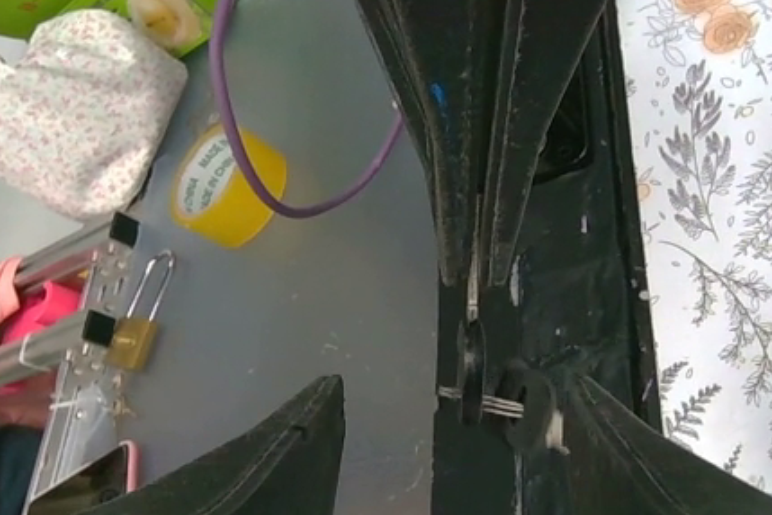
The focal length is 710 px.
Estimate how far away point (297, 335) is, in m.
0.507
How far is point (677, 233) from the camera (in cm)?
36.4
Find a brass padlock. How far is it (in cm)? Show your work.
Location: (128, 352)
Endpoints: (123, 368), (161, 255)
Apparent size = √((161 - 123)² + (368 - 255)²) = 119 px
Physical size ≈ 11.1 cm
Depth = focal length × physical size / apparent size = 710 × 11.1 / 119 = 66.2 cm
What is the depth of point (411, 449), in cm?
41.1
